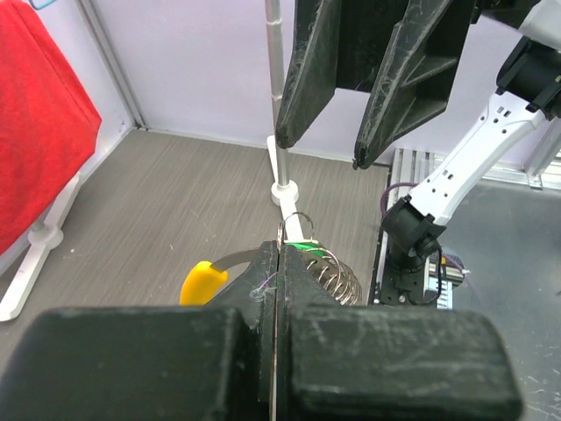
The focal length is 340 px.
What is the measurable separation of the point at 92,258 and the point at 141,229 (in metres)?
0.108

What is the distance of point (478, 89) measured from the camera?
666 mm

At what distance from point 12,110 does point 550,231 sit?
3.104 feet

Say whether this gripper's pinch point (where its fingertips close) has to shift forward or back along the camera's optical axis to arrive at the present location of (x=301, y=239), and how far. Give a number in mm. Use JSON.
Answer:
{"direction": "forward", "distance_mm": 504}

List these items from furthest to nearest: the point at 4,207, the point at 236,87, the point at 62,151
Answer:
1. the point at 236,87
2. the point at 62,151
3. the point at 4,207

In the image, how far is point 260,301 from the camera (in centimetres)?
8.4

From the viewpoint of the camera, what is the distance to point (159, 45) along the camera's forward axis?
789 mm

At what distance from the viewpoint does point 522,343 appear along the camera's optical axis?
524 millimetres

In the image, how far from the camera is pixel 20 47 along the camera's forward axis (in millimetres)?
502

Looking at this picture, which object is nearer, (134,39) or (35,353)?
(35,353)

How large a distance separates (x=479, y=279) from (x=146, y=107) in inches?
35.34

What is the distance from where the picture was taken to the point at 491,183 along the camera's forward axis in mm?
736

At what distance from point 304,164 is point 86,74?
1.834ft

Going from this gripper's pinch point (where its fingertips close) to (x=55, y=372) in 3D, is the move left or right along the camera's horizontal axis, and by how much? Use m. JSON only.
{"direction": "left", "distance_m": 0.019}

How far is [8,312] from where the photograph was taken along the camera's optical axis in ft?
1.941

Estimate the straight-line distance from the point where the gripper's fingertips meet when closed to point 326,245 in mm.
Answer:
527

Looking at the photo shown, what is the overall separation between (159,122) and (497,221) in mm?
872

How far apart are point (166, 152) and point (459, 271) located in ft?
2.361

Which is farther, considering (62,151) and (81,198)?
(81,198)

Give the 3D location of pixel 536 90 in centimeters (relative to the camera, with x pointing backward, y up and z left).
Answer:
(-41.5, 14.8, -31.3)

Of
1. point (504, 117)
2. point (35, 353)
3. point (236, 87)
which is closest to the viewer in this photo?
point (35, 353)

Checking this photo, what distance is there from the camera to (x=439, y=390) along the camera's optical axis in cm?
3.1

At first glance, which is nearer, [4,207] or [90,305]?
[4,207]

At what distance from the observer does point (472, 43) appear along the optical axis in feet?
2.006

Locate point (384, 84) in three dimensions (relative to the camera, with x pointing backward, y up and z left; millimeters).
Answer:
(-134, 50, -41)

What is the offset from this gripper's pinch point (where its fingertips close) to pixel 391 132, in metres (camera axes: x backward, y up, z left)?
(-0.004, 0.053, -0.052)

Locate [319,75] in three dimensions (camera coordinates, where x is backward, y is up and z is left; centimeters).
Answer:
(-16.3, 6.5, -1.8)
